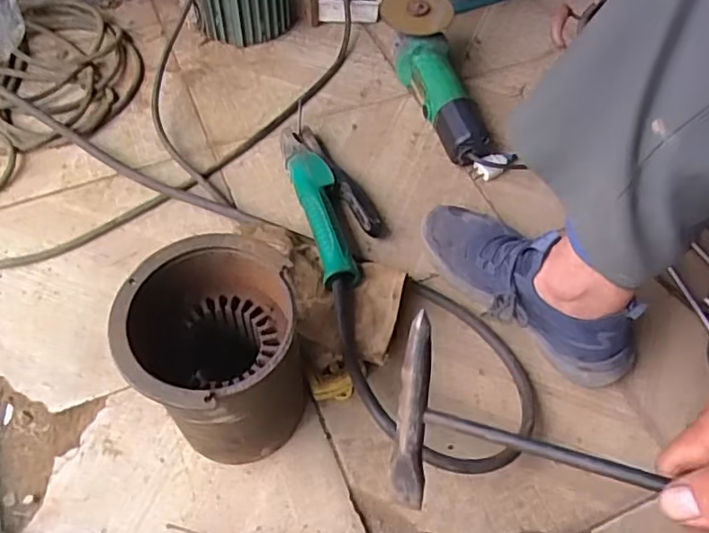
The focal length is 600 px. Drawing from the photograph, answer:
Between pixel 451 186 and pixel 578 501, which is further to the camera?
pixel 451 186

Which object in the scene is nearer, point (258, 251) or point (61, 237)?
point (258, 251)

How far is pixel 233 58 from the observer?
0.924 meters

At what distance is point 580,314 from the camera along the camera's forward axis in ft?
1.846

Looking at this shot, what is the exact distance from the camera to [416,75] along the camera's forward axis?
80.9 cm

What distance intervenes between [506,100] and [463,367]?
42.8 cm

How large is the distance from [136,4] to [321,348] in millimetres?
750

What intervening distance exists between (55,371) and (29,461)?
0.303ft

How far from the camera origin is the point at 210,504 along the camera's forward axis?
0.554 meters

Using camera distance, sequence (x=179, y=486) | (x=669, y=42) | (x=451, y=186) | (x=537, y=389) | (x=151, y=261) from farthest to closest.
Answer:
1. (x=451, y=186)
2. (x=537, y=389)
3. (x=179, y=486)
4. (x=151, y=261)
5. (x=669, y=42)

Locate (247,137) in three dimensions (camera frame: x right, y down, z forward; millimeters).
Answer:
(-149, -180, 831)

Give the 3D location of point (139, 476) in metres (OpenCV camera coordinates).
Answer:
(-0.204, 0.199, 0.565)

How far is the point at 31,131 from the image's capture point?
81.1cm

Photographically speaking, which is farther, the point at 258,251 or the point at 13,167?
the point at 13,167

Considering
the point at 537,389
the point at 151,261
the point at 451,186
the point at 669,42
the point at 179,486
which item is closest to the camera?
the point at 669,42

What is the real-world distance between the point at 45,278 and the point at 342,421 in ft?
1.254

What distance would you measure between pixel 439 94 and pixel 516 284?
313mm

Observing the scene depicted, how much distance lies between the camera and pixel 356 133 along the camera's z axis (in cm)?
83.2

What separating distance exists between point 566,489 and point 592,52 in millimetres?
396

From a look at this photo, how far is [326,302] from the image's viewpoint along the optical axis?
0.632m

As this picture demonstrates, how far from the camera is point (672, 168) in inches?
16.43

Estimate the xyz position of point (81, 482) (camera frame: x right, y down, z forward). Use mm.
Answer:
(-258, 203, 562)

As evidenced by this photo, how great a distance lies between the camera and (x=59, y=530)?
539 mm
